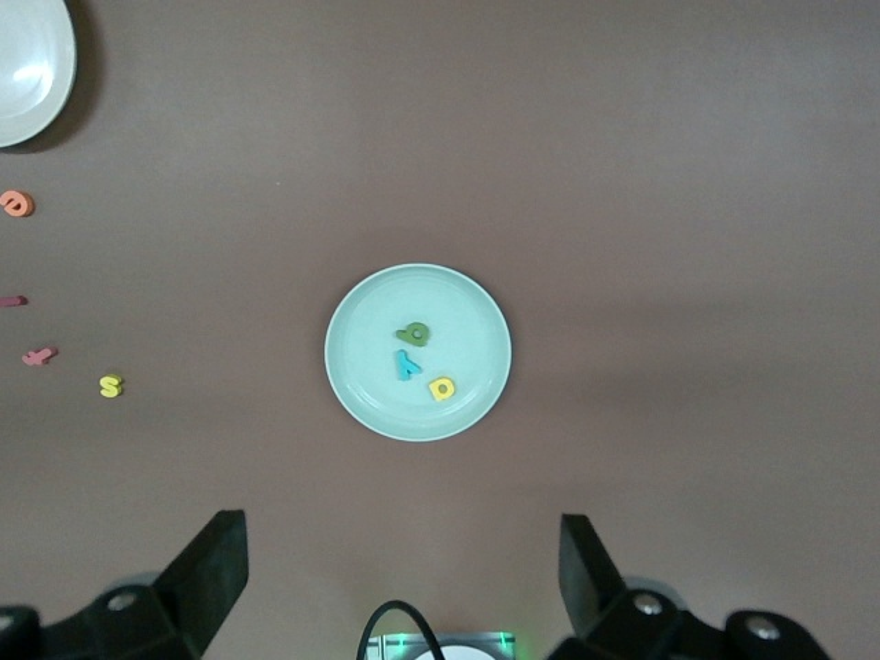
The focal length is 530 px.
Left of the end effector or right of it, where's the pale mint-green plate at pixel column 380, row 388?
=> The pale mint-green plate? left.
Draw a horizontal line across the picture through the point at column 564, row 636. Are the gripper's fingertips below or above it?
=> The gripper's fingertips appear above the point at column 564, row 636 in the picture.
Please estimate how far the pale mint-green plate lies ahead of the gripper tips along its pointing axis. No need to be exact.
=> About 432 mm, forward only.
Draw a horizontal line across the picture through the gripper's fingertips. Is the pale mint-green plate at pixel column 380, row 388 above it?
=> Yes.
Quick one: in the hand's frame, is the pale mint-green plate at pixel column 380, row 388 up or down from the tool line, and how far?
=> The gripper should go 54 mm down.
